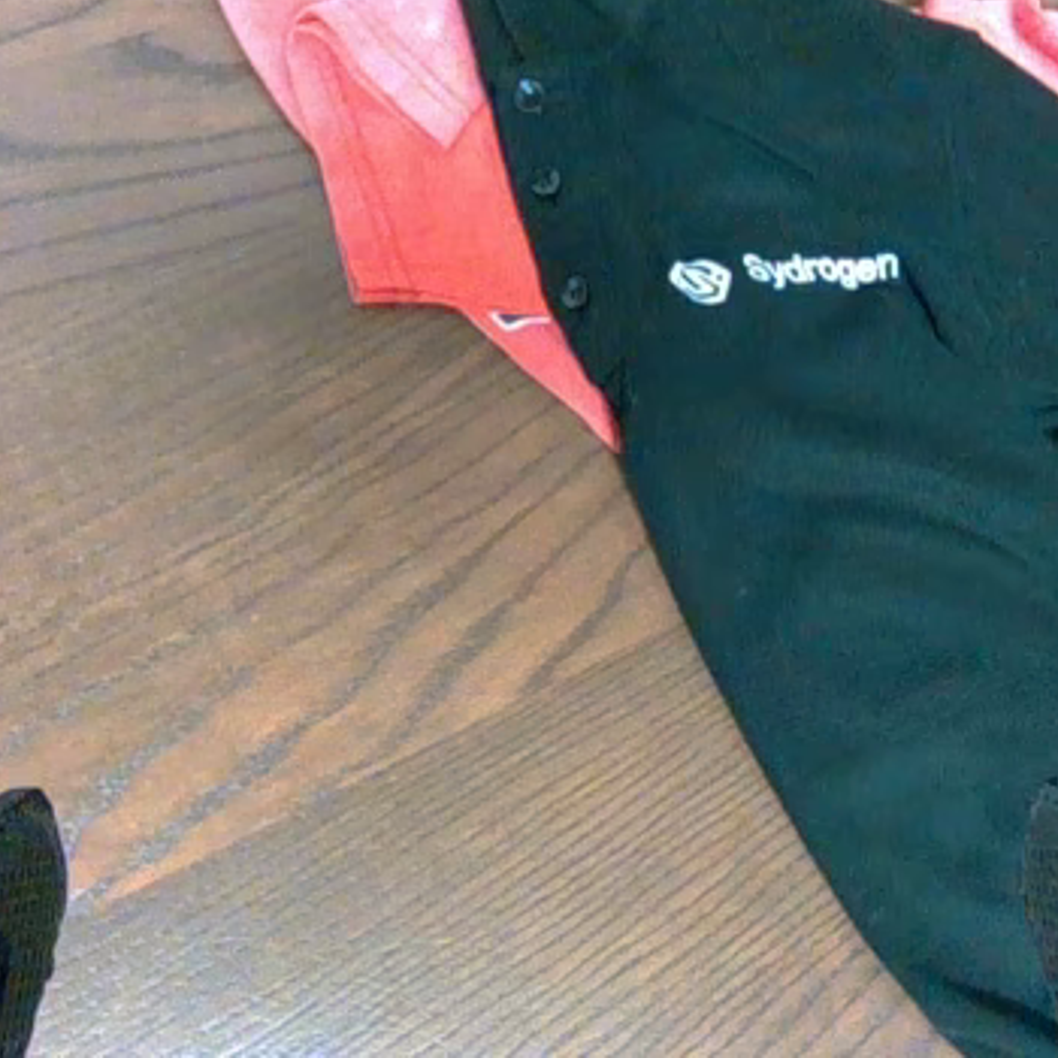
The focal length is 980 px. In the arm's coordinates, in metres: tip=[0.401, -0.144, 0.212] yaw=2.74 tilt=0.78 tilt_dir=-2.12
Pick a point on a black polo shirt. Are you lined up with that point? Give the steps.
Black polo shirt: pixel (920, 327)
Where the gripper would land, going straight down: (430, 862)
Gap right in the image ≈ 0.168 m
Gap up in the image ≈ 0.185 m
Image right, in the arm's axes = (cos(yaw), sin(yaw)) = (cos(2.74), sin(2.74)) = (-0.920, 0.391)
Image up, in the arm's axes = (-sin(yaw), cos(yaw)) = (-0.391, -0.920)
Move = gap right × image right + gap up × image up = 0.168 × (-0.920, 0.391) + 0.185 × (-0.391, -0.920) = (-0.227, -0.105) m
New position = tip + move = (0.401, -0.144) + (-0.227, -0.105) = (0.174, -0.249) m
Length of the move = √((-0.227)² + (-0.105)²) = 0.250 m
Lined up (within 0.02 m)? 0.250 ≥ 0.02, so no
